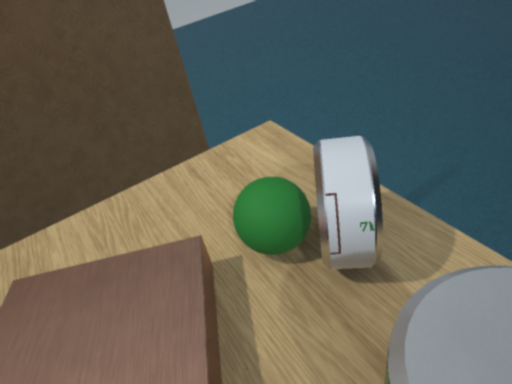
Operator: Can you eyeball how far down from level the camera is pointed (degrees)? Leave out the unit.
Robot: 39
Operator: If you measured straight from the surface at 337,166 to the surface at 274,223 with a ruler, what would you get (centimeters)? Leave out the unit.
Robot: 6
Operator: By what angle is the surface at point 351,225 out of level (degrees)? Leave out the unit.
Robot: 66
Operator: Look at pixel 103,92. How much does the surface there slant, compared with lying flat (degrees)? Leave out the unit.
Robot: 90
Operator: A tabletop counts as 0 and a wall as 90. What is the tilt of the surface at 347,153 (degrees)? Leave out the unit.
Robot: 6
